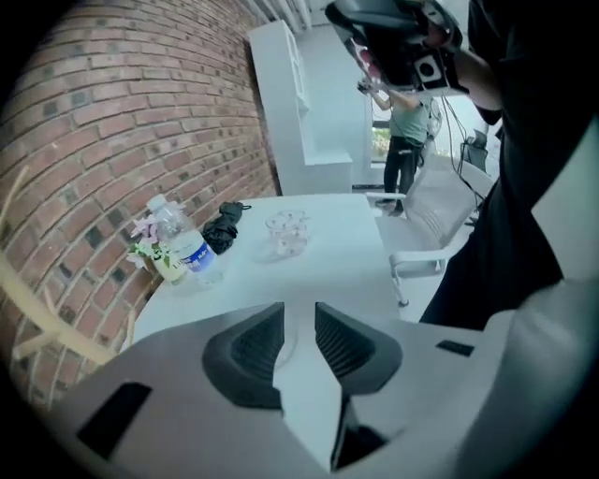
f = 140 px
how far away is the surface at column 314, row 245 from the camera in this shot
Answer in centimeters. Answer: I'd say 35.5 cm.
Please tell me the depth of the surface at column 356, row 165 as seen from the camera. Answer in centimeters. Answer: I'd say 207.8 cm.
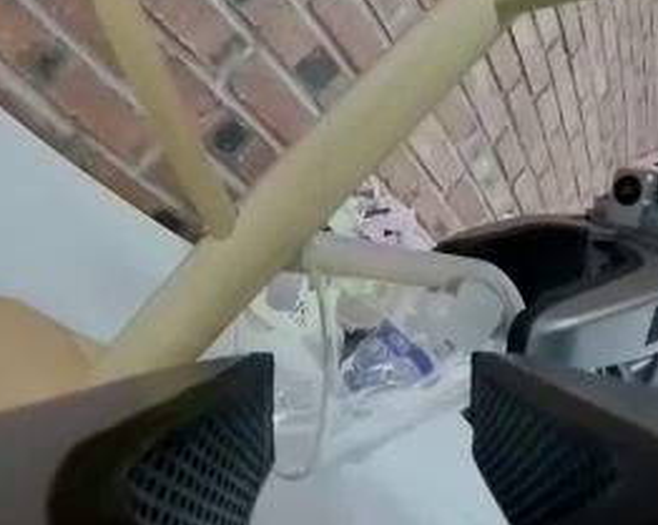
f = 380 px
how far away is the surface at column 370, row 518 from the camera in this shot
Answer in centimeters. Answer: I'd say 25.0 cm.
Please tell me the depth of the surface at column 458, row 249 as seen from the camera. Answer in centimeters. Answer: I'd say 20.6 cm.
